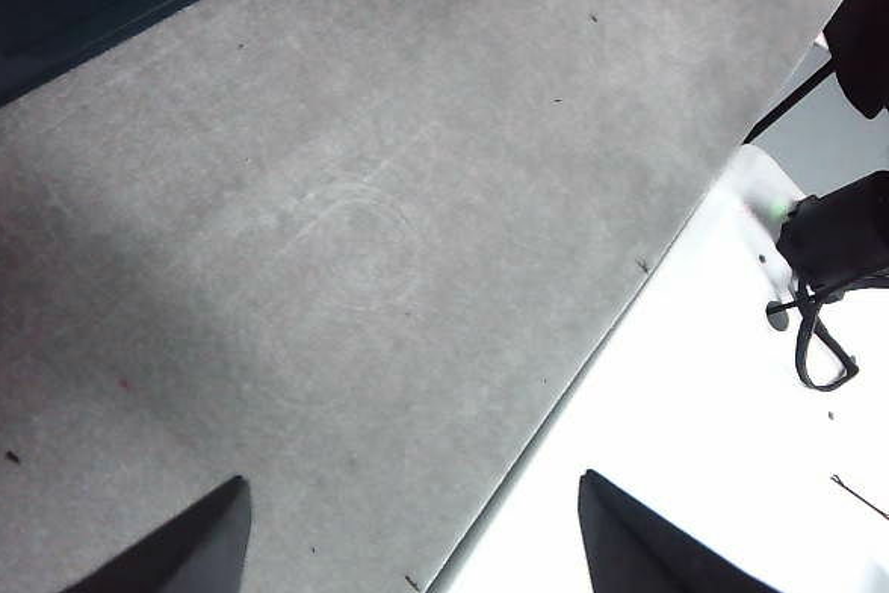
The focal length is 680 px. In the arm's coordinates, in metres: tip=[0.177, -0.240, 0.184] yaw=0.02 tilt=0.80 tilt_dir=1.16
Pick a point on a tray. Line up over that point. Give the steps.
Tray: at (14, 23)
Where the gripper would land: (253, 540)
Offset right in the image ≈ -0.111 m
Offset up in the image ≈ 0.194 m
Image right, in the arm's axes = (cos(yaw), sin(yaw)) = (cos(0.02), sin(0.02)) = (1.000, 0.020)
Image up, in the arm's axes = (-sin(yaw), cos(yaw)) = (-0.020, 1.000)
Move = offset right * image right + offset up * image up = -0.111 * (1.000, 0.020) + 0.194 * (-0.020, 1.000) = (-0.115, 0.192) m
Target = tip + move = (0.177, -0.240) + (-0.115, 0.192) = (0.062, -0.048) m
Distance to move = sqrt((-0.115)^2 + 0.192^2) = 0.224 m
Already lined up (within 0.02 m)? 0.224 >= 0.02, so no
